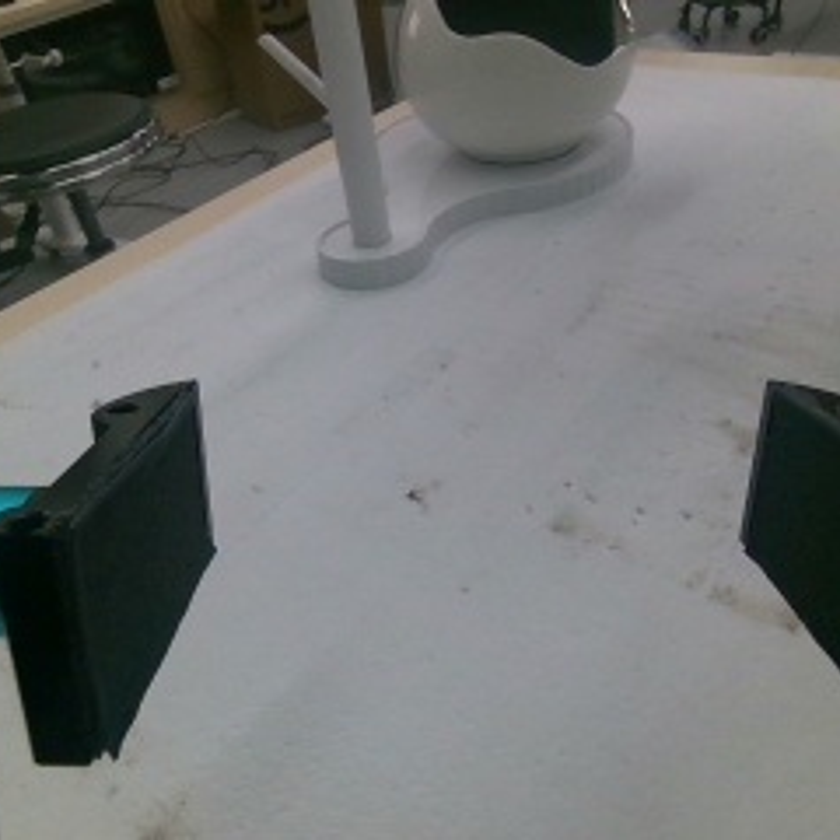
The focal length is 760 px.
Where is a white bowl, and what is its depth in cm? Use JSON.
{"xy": [509, 99], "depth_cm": 39.6}
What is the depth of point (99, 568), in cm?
7.4
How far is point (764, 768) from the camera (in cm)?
17.6
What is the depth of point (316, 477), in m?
0.272
